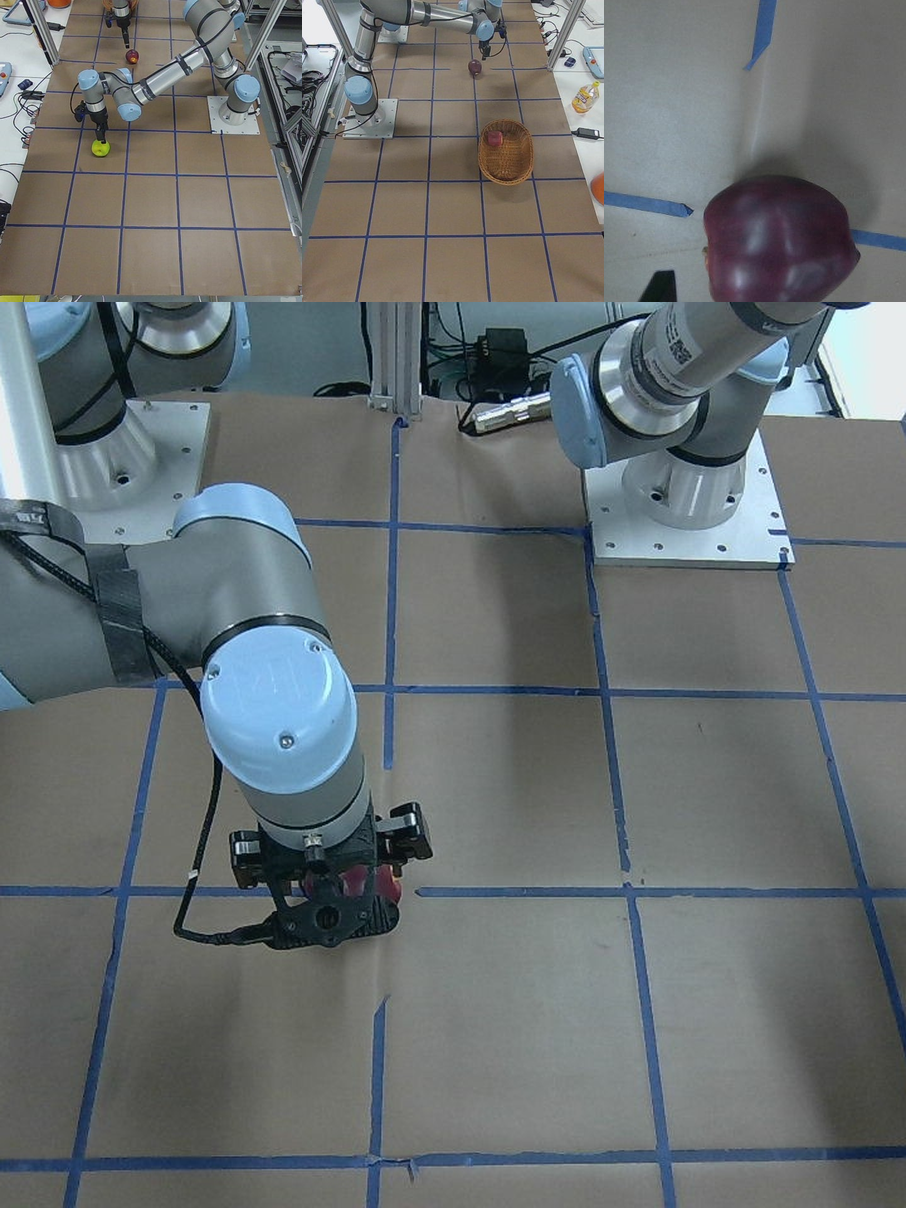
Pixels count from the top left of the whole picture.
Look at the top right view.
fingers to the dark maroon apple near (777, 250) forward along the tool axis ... 3.2cm
